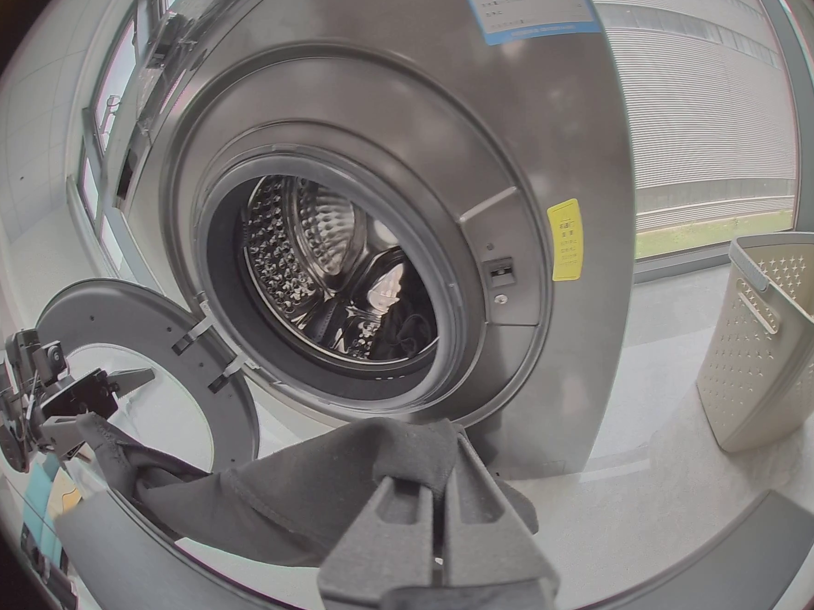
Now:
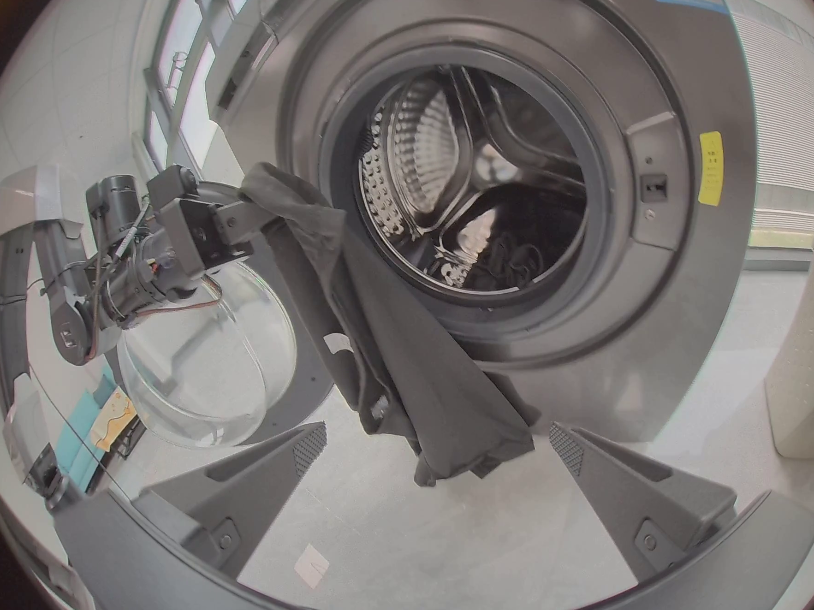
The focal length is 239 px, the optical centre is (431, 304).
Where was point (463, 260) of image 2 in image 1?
[375, 317]
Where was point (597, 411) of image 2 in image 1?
[511, 460]
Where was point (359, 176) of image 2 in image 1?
[246, 262]
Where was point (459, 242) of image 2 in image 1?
[369, 301]
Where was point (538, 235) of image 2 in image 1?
hidden
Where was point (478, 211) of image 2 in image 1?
[381, 271]
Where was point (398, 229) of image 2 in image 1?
[308, 293]
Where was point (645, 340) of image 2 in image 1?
[531, 404]
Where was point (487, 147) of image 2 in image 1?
hidden
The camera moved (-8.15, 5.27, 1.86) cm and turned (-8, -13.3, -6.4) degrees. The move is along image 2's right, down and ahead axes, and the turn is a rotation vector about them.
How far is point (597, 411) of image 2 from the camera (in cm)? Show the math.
Same point in image 1: (511, 460)
Lens distortion: too large to triangulate
Depth ~ 31.0 cm
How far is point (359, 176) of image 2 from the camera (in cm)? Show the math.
Same point in image 1: (246, 262)
Lens distortion: too large to triangulate
Depth ~ 31.3 cm
